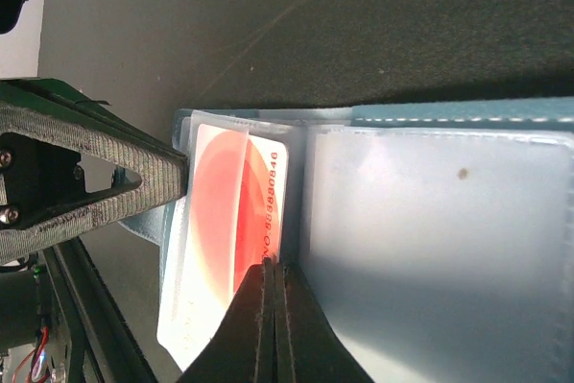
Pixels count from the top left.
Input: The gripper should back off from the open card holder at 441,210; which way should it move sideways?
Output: left
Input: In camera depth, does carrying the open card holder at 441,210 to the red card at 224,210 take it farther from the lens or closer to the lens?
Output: farther
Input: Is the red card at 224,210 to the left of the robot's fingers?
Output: yep
